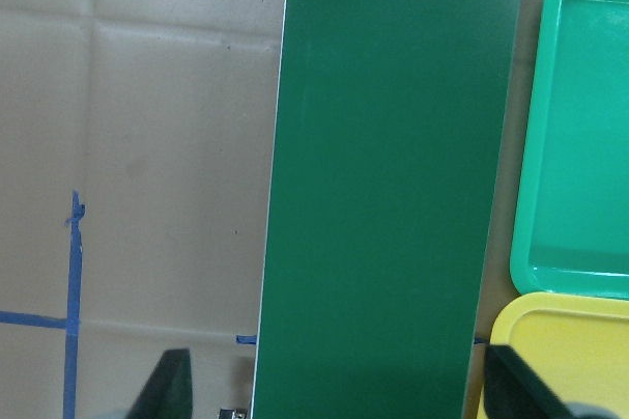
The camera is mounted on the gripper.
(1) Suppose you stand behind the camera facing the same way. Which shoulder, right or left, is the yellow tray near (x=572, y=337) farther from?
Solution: left
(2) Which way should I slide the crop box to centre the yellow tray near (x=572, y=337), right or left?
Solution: right
